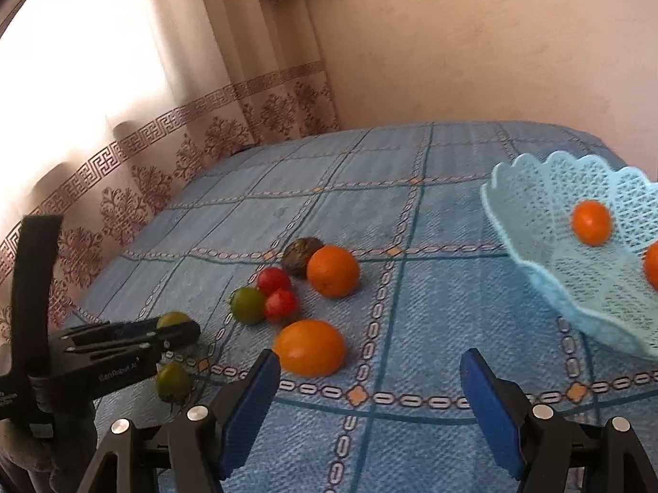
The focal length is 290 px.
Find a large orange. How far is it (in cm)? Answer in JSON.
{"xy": [332, 267], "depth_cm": 20.1}
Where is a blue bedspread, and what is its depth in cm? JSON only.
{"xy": [369, 478], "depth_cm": 12.3}
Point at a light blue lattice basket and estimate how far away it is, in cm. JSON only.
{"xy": [600, 289], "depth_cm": 15.4}
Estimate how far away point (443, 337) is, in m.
0.17
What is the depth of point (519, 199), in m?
0.20
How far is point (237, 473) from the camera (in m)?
0.13
